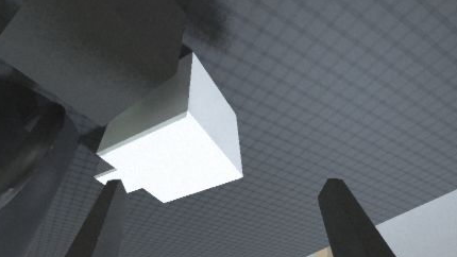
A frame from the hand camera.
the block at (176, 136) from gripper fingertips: 0.03 metres
